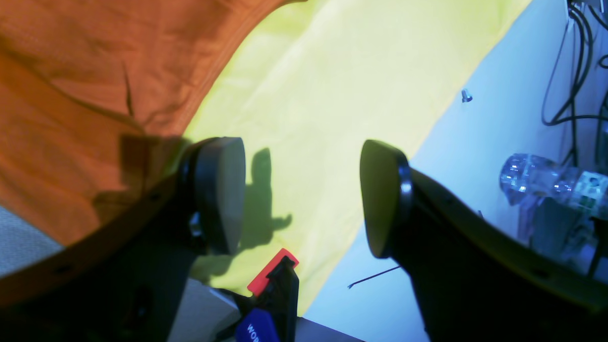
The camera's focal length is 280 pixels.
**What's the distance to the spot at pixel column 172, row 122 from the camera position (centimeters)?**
~19.3 centimeters

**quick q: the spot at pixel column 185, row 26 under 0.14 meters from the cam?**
No

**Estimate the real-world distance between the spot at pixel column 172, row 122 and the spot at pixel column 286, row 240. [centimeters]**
~16.4 centimeters

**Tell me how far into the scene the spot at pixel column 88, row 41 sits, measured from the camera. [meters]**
~0.161 meters

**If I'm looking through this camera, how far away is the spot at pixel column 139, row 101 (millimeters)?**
~182 millimeters

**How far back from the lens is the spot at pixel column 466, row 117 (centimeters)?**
~40.2 centimeters

